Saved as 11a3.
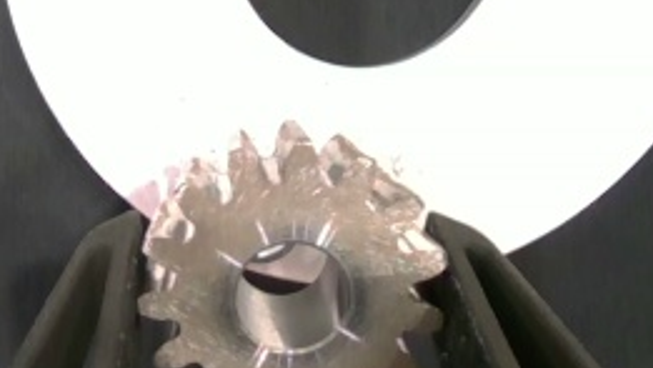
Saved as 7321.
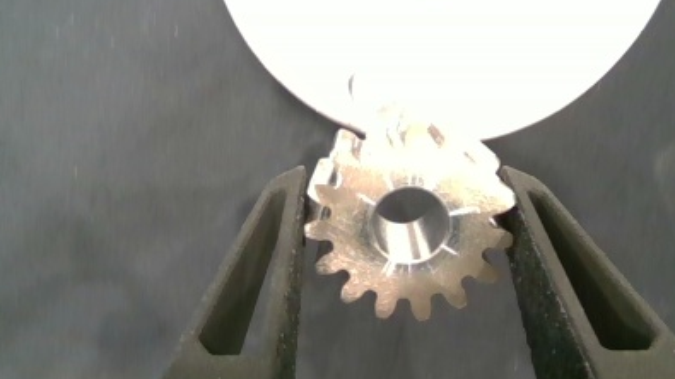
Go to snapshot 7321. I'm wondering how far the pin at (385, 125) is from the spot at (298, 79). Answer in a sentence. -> The direct distance between the spot at (298, 79) and the pin at (385, 125) works out to 2.8 in.
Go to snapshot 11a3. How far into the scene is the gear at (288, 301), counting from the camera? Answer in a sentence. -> The distance between the lens and the gear at (288, 301) is 4.4 in.
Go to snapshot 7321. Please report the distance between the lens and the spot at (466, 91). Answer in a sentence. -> The estimated depth of the spot at (466, 91) from the camera is 6.6 in.
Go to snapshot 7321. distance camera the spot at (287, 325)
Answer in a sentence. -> Along the camera's viewing axis, the spot at (287, 325) is 3.3 in out.
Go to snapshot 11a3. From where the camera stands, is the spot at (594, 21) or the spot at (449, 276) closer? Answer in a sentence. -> Of the spot at (594, 21) and the spot at (449, 276), nearest the camera position is the spot at (449, 276).
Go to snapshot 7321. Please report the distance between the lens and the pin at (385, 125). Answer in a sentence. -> By my estimate, the pin at (385, 125) is 4.3 in from the camera.
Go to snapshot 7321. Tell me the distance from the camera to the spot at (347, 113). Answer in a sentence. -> Along the camera's viewing axis, the spot at (347, 113) is 6.8 in out.
